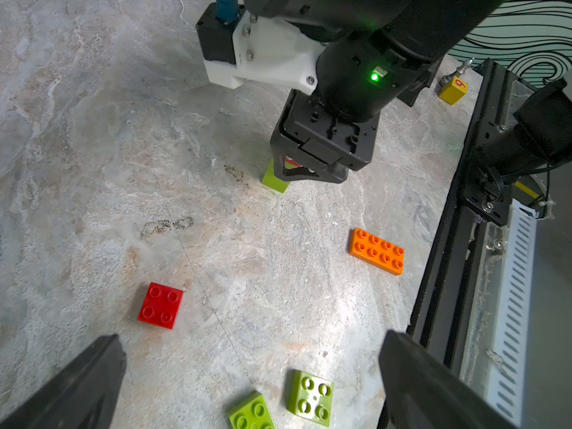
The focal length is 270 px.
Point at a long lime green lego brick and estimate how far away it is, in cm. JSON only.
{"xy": [313, 389], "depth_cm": 24.6}
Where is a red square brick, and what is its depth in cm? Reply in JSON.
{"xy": [160, 309], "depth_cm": 24.4}
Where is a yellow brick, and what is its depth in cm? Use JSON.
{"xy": [455, 89], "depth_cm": 47.5}
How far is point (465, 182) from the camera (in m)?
0.40
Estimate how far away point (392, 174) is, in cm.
39.1
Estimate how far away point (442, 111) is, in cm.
47.9
